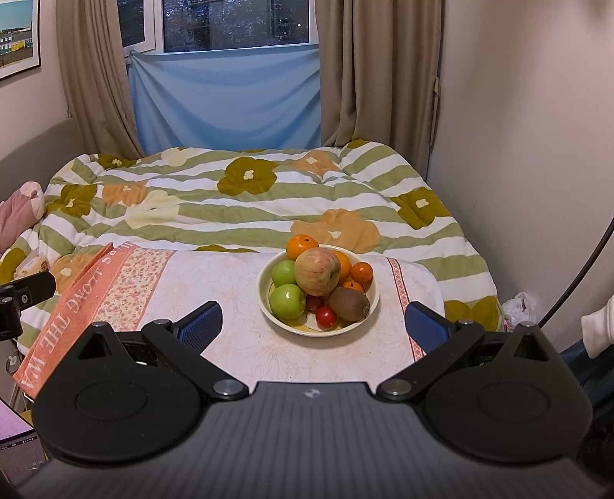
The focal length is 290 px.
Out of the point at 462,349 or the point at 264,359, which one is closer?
the point at 462,349

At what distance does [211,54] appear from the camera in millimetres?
1288

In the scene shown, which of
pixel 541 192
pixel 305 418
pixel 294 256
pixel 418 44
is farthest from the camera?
pixel 418 44

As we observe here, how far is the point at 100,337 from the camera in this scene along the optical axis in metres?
0.071

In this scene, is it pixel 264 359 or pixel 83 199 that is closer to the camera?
pixel 264 359

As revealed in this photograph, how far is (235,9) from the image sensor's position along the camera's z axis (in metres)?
1.157

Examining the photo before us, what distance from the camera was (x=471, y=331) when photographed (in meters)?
0.079

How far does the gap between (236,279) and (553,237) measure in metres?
0.898

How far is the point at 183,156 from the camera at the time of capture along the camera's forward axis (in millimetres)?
1307

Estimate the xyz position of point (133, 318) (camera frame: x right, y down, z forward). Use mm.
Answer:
(-312, 141, 419)

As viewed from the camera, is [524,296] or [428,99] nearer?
[524,296]

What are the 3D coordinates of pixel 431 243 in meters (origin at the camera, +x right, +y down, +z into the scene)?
(0.372, 0.015, 0.829)

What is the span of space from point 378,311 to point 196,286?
12.75 inches

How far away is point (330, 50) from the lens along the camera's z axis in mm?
1146

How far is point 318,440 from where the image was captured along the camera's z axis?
4.2cm

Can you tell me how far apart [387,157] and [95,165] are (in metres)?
1.483

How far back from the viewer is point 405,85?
50.19 inches

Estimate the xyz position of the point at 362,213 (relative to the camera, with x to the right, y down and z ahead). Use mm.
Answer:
(175, -84, 966)

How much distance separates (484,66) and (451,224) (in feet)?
2.293

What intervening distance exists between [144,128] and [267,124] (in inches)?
31.17

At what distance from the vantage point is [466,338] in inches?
2.98

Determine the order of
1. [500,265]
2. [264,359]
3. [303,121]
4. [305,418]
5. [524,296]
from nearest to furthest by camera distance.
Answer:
[305,418]
[264,359]
[524,296]
[500,265]
[303,121]

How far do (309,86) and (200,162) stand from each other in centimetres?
73.6
